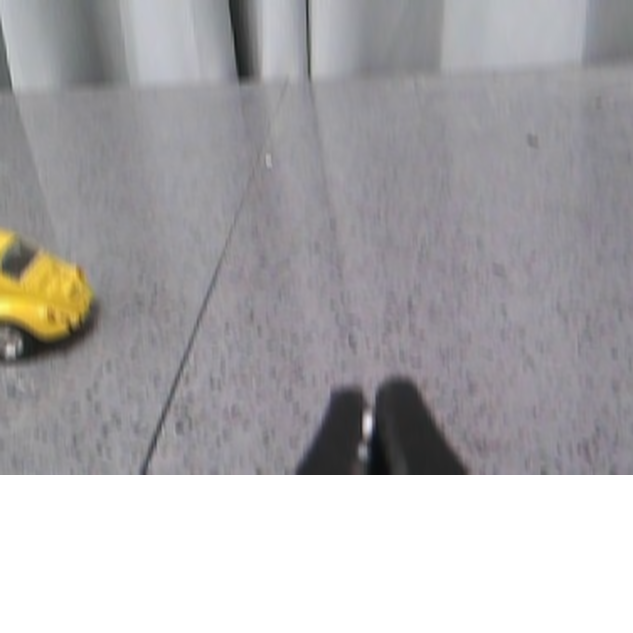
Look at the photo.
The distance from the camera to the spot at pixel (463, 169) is 18.3 inches.
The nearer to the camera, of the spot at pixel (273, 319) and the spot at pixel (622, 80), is the spot at pixel (273, 319).
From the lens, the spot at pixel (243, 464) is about 10.0 inches away.
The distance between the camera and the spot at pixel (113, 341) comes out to 12.9 inches.
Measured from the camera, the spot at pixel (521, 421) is 10.3 inches away.
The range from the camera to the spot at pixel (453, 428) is 10.2 inches.
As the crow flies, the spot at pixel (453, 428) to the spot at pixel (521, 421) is 0.9 inches.
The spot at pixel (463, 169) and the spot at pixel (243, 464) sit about 10.2 inches from each other.
